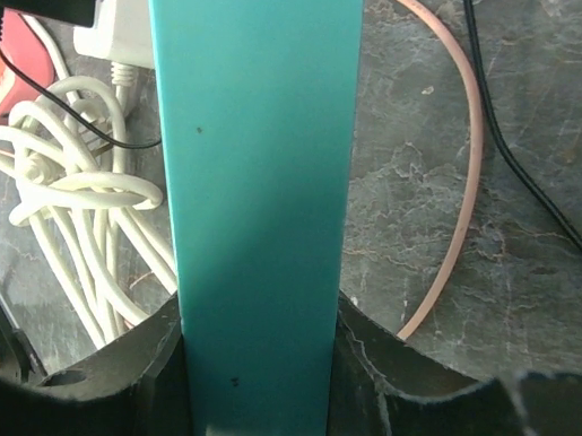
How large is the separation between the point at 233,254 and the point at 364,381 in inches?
1.23

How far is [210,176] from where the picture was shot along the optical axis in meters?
0.081

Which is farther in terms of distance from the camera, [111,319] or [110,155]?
[110,155]

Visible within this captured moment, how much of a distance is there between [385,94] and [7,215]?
0.446 meters

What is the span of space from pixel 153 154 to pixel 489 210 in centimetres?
18.7

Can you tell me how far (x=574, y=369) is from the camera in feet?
0.411

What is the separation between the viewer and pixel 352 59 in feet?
0.243

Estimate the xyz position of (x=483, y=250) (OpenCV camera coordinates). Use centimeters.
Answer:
(5.4, 0.9, 14.1)

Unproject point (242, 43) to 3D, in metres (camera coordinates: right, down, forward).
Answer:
(-0.007, -0.026, 0.072)

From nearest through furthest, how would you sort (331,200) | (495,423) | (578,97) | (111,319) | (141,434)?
(495,423) < (141,434) < (331,200) < (578,97) < (111,319)

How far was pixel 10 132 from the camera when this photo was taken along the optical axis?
251mm

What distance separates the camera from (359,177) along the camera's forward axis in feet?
0.559

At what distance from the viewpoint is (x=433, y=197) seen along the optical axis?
151 millimetres

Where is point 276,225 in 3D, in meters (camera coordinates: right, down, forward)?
(-0.003, 0.001, 0.085)

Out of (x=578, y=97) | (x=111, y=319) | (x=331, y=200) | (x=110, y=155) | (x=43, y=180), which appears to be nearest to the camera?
(x=331, y=200)

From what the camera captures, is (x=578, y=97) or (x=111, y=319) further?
(x=111, y=319)

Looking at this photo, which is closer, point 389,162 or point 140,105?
point 389,162

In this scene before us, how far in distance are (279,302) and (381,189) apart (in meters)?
0.083

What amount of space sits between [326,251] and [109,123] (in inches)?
9.44

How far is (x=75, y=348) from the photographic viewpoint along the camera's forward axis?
0.362 metres

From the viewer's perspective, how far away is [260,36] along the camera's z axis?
0.072m

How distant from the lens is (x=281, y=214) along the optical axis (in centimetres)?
8.4

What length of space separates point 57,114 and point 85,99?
4.7 centimetres
